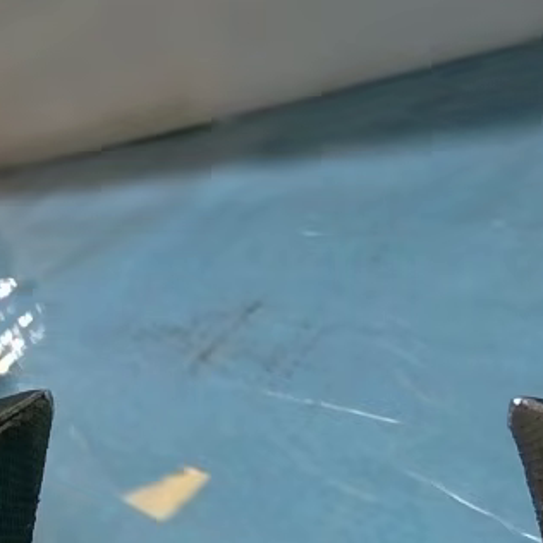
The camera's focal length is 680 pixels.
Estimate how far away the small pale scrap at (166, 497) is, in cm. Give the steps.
Real span: about 3.1 cm
Edges: (140, 510), (208, 478)
Apparent span = sqrt((208 - 140)^2 + (510 - 478)^2) = 75 px
Depth = focal length * real span / apparent span = 680 * 3.1 / 75 = 28.1 cm
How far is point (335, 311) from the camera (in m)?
0.33
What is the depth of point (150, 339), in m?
0.39
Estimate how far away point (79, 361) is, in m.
0.41
